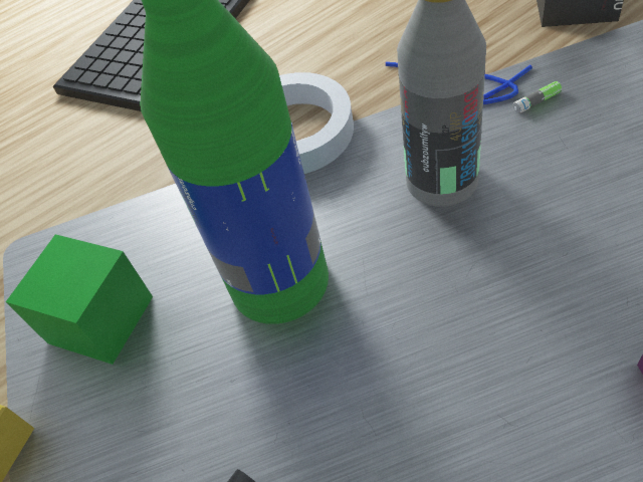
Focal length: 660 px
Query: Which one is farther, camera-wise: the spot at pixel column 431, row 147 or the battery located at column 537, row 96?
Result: In terms of distance to the camera, between the spot at pixel column 431, row 147 and the battery located at column 537, row 96 the larger belongs to the battery located at column 537, row 96.
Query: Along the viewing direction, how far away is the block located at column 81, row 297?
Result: The camera is separated from the block located at column 81, row 297 by 43.8 cm.
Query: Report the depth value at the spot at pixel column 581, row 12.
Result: Relative to the camera, the spot at pixel column 581, row 12 sits at a depth of 61.3 cm.
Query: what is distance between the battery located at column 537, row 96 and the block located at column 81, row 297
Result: The battery located at column 537, row 96 and the block located at column 81, row 297 are 39.8 cm apart.
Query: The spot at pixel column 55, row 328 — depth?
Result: The spot at pixel column 55, row 328 is at a depth of 45.4 cm.
